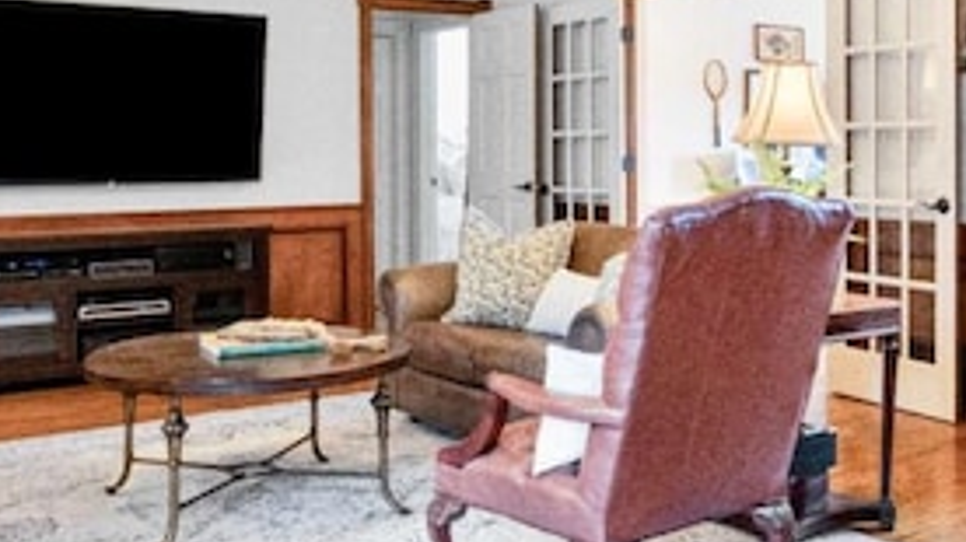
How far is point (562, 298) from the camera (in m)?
4.164
